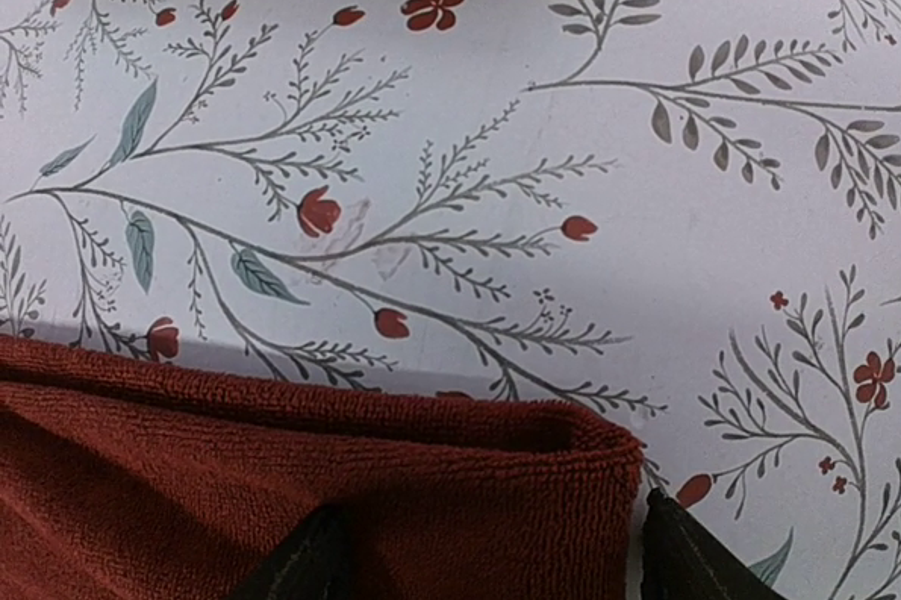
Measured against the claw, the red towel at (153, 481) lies left.
